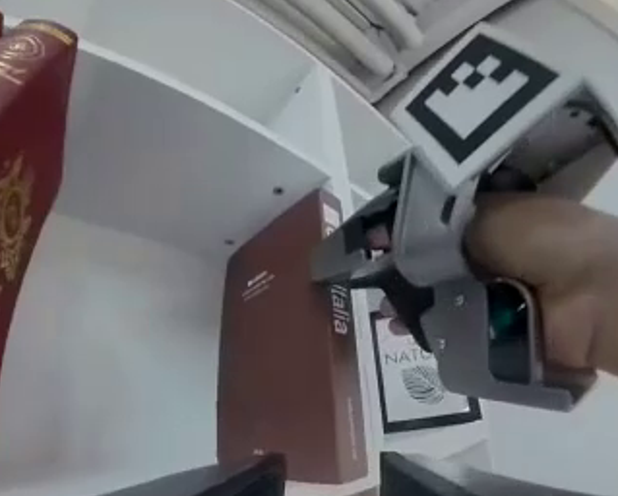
Operator: How far does the brown book at (276, 334) lie from the point of view of this shot (centimeters)?
Robot: Estimated at 23.9 cm.
Operator: Pick the farther one: the surface at (88, 479) or the surface at (541, 419).
Robot: My answer is the surface at (541, 419).
Operator: Is the surface at (159, 365) more remote from the camera than the surface at (376, 90)? Answer yes or no.
Robot: No.
Operator: Tell me the distance from the viewpoint to the surface at (281, 388). In centimeters, please.
Robot: Estimated at 21.0 cm.
Operator: How far apart, point to point, are the surface at (281, 388) and the brown book at (276, 334) (centimeters)?
Robot: Approximately 4.7 cm.
